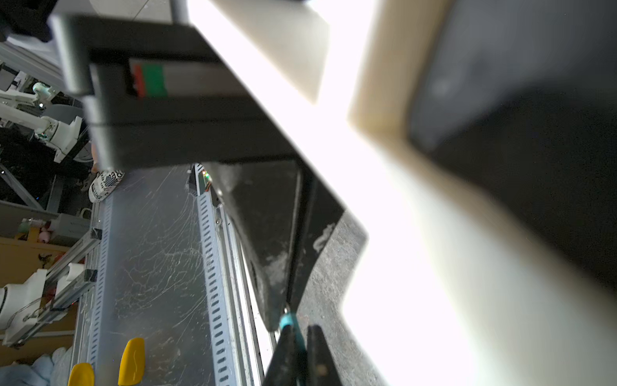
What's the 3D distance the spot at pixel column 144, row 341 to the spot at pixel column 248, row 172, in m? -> about 0.566 m
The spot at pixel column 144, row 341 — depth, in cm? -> about 48.7 cm
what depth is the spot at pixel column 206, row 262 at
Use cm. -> about 46.7 cm
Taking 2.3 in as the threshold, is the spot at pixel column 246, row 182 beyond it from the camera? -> yes
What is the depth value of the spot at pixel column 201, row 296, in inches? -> about 17.6 in
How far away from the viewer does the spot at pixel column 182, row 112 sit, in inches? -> about 2.4 in
